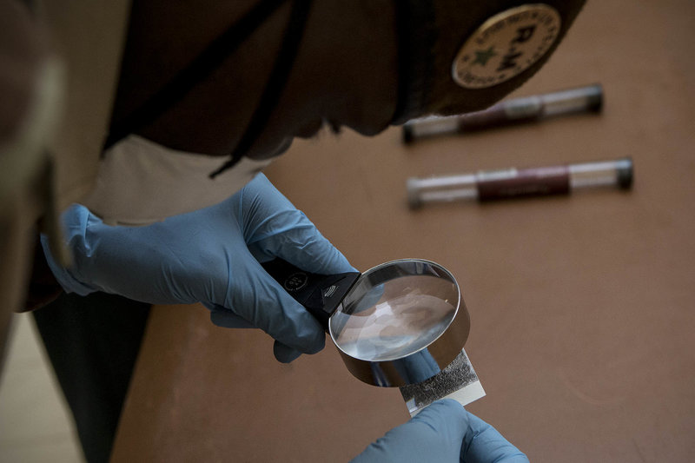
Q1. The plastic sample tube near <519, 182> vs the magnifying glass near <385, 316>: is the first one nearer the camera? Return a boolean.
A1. false

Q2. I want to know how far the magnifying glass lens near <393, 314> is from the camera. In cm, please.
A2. 53.9

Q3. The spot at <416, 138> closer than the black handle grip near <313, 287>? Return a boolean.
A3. false

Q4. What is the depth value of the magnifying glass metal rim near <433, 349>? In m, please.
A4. 0.496

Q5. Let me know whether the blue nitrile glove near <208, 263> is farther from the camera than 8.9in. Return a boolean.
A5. true

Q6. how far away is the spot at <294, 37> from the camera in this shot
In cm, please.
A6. 37.9

